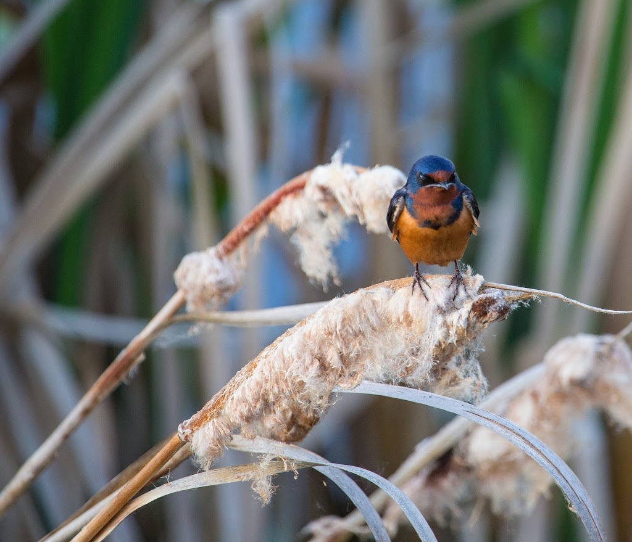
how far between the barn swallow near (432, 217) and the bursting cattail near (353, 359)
About 14.4 cm
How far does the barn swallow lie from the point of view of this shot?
About 66.7 cm
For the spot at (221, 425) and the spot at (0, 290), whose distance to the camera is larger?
The spot at (0, 290)
